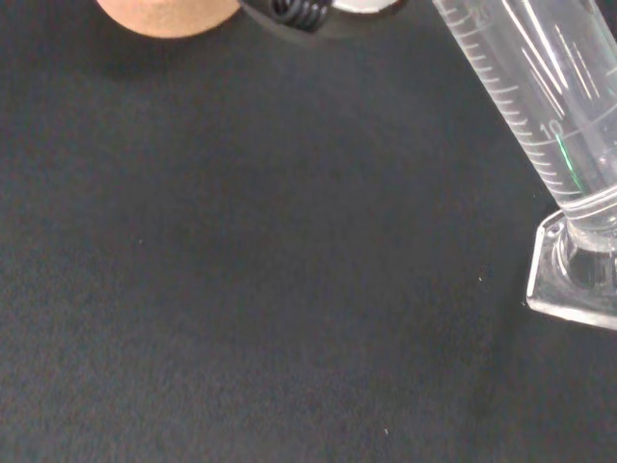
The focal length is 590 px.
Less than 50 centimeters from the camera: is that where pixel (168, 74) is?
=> yep
